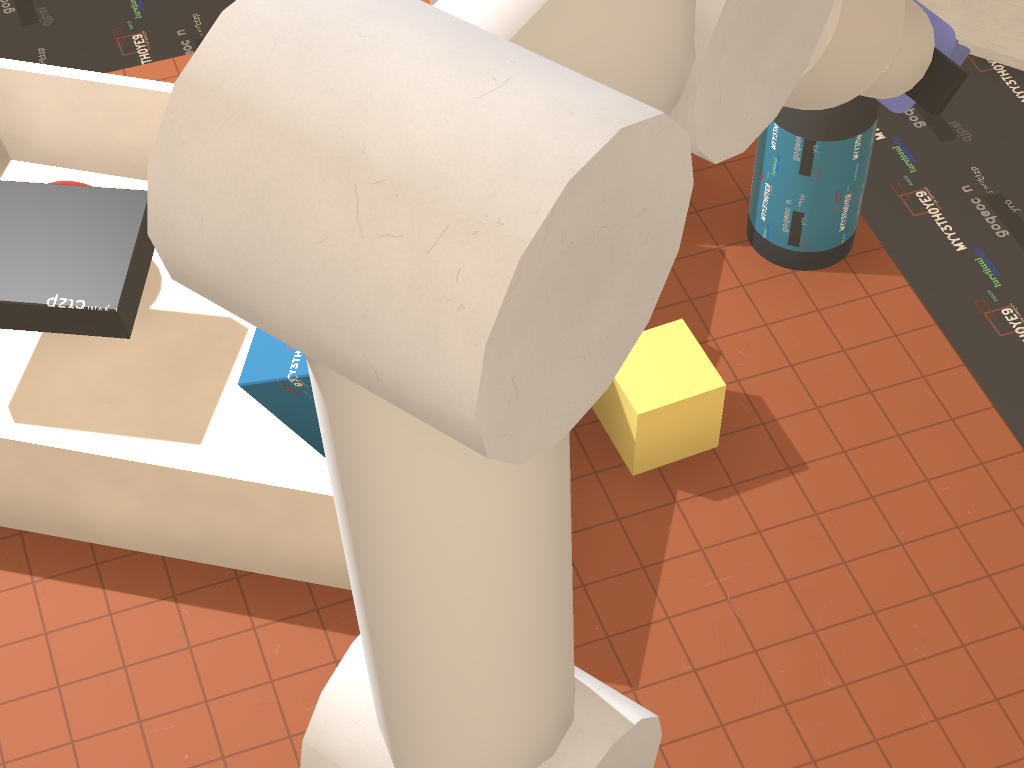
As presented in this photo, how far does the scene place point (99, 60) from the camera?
2.588m

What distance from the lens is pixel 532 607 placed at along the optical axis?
0.555 meters

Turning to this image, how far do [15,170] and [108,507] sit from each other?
11.39 inches

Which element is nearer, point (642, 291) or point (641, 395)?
point (642, 291)

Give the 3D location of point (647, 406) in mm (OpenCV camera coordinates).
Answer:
(67, 11, 940)

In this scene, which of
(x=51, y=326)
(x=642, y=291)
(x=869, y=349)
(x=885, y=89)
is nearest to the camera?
(x=642, y=291)

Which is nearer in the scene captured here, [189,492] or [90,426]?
[189,492]

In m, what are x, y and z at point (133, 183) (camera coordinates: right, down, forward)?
(-0.222, -0.118, 1.111)

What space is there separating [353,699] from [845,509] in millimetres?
378

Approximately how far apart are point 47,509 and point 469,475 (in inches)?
19.49

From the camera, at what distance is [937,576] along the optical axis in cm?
93.3

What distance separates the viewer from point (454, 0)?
0.484 meters

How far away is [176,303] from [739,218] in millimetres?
325

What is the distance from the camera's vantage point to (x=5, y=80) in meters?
1.075

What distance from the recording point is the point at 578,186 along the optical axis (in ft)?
1.330

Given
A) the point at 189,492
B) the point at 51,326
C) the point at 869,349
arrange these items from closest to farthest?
the point at 189,492
the point at 51,326
the point at 869,349

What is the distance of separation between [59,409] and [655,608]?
33.2 cm

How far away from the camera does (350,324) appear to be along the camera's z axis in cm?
42.5

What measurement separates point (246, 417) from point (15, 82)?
249 millimetres

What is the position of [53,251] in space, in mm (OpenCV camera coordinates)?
(-232, -67, 959)

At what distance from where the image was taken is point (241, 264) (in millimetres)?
437

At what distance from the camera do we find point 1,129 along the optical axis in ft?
3.629

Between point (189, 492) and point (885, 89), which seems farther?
point (189, 492)
